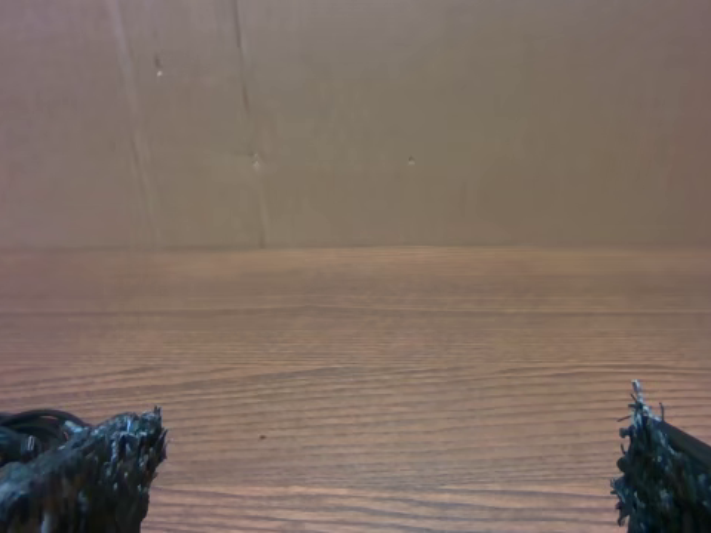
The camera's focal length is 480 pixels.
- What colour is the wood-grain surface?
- The wood-grain surface is brown.
- Which is closer: pixel column 196, row 344, the brown cardboard wall near column 400, row 119?
- pixel column 196, row 344
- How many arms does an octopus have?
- Eight
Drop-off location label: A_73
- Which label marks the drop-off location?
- A_73
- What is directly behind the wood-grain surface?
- A plain upright panel
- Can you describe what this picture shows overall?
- The view shows an empty wood-grain surface with a plain, scuffed upright panel behind it. Two dark, ragged-looking gripper fingers poke in at the lower left and lower right corners. Nothing is being held between them.
